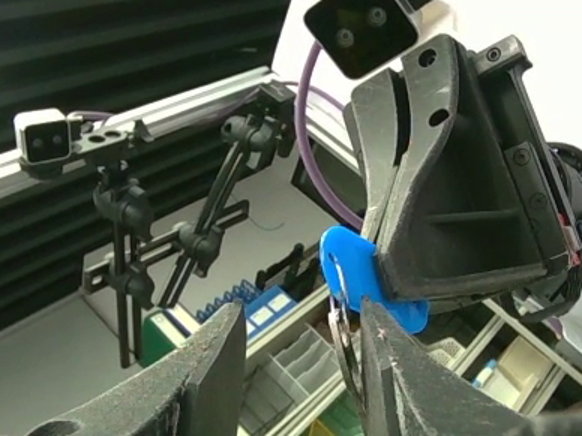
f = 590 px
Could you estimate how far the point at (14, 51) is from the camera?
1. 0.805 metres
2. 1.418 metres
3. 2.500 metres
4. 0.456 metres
3.
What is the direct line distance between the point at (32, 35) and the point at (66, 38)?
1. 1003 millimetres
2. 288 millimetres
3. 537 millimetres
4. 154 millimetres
4.
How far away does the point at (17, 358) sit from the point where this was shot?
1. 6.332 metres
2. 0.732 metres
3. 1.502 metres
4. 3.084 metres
4.
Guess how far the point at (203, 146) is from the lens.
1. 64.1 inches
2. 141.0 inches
2.
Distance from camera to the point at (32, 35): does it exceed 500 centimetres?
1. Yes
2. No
2.
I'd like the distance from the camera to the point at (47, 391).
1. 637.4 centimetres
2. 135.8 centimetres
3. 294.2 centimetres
3.
